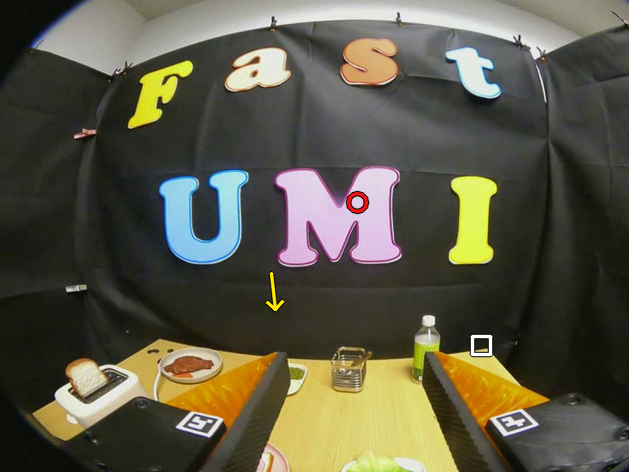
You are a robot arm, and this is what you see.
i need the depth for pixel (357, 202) 78.8 cm.
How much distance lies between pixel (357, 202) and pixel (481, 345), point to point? 71.5 cm.
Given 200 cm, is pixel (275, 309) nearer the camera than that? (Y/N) Y.
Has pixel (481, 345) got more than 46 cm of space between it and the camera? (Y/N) Y.
